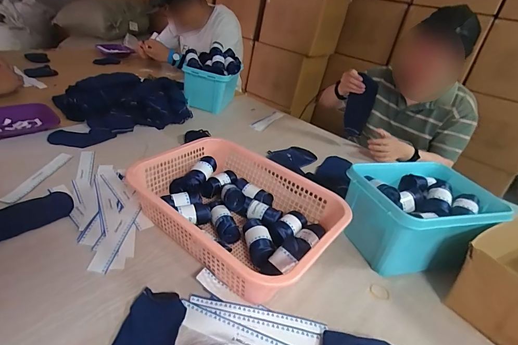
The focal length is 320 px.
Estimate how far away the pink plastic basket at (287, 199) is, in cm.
66.2
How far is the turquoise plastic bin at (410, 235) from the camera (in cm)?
69.8
